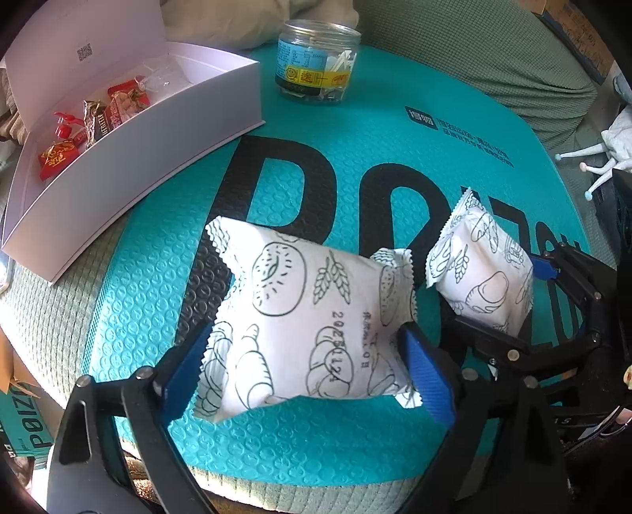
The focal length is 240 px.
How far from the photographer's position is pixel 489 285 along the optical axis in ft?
0.332

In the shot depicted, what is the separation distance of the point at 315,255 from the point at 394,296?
1.70 inches

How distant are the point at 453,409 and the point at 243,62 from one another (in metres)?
0.230

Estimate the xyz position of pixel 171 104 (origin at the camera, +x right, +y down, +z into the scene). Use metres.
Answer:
(-0.083, -0.089, 0.109)

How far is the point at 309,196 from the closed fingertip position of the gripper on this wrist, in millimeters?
77

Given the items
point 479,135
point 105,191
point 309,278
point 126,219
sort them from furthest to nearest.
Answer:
1. point 479,135
2. point 126,219
3. point 105,191
4. point 309,278

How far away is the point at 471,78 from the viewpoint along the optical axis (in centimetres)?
35.6

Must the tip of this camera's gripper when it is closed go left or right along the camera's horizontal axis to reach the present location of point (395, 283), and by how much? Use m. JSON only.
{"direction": "right", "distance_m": 0.040}

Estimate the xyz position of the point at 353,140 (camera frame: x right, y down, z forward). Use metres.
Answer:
(0.038, -0.097, 0.190)

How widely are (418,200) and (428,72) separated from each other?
0.399 metres

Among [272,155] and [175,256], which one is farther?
[272,155]

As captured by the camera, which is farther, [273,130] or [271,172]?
[273,130]

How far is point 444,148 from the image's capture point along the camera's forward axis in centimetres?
21.3

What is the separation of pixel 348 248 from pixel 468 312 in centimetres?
8.2

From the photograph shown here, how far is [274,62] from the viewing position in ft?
0.827

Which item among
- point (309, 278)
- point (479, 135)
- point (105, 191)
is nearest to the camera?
point (309, 278)

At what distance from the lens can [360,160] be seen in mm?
180

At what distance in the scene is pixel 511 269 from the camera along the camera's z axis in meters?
0.102

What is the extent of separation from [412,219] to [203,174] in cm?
15.3

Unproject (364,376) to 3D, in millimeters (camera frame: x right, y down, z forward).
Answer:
(21, 47, 83)

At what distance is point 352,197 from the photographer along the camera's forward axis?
163mm

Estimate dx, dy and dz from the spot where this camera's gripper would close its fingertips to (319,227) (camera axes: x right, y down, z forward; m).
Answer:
(0.007, -0.051, 0.018)

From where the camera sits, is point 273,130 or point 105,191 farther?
point 273,130

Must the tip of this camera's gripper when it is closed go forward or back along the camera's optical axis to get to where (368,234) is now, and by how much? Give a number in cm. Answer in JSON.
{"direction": "forward", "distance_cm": 2.1}

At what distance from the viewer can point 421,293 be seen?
5.45 inches

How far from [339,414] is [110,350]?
13.1 cm

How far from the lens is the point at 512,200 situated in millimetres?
201
